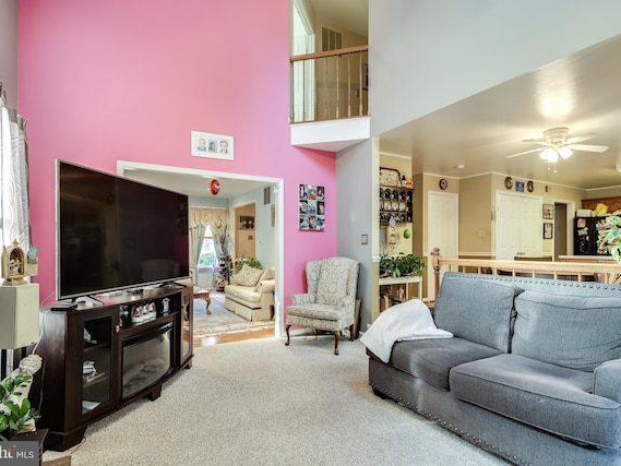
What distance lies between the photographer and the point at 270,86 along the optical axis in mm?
4514

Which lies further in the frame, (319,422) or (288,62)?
(288,62)

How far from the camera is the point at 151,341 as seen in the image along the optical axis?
2.77 meters

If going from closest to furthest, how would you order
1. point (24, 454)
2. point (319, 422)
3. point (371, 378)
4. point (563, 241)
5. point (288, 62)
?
point (24, 454) → point (319, 422) → point (371, 378) → point (288, 62) → point (563, 241)

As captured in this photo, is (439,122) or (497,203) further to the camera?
(497,203)

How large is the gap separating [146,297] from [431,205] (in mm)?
5375

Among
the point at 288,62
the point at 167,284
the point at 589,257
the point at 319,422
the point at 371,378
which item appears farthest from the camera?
the point at 589,257

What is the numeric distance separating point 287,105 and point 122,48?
201 cm

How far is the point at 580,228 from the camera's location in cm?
757

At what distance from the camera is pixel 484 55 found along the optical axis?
2.93m

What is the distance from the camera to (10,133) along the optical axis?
8.18ft

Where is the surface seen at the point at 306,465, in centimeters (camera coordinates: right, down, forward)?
(-2, 127, 183)

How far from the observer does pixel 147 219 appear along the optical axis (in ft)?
9.60

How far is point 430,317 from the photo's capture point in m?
2.79

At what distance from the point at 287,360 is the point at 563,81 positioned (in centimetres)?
361

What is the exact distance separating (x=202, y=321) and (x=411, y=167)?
438 cm

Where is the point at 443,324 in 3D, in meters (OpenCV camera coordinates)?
(1.12, 0.77, 2.80)

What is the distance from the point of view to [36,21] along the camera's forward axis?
10.5 ft

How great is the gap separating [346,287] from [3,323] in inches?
131

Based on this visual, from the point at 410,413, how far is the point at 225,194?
7145mm

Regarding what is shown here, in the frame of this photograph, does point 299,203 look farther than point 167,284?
Yes

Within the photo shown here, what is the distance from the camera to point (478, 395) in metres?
1.89

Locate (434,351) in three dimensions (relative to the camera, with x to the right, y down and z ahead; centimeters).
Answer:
(86, 82, 229)
